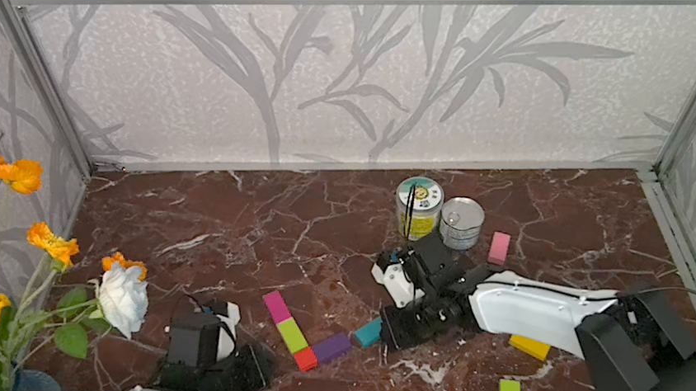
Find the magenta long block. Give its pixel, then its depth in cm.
(278, 308), 100.6 cm
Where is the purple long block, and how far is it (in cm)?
(340, 345), 97.5 cm
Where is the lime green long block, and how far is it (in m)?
(297, 341), 0.973 m
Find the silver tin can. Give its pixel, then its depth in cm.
(461, 220), 107.5 cm
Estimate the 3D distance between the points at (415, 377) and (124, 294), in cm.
46.5
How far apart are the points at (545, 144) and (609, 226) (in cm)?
21.5
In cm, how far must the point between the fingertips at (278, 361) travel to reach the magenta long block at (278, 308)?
9.8
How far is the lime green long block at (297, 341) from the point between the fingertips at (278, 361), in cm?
4.8
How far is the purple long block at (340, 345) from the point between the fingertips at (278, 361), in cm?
10.3
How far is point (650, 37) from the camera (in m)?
1.06
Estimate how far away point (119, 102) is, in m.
1.15
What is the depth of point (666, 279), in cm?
106.9
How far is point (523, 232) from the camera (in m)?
1.13
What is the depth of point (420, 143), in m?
1.24
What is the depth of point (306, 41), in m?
1.06
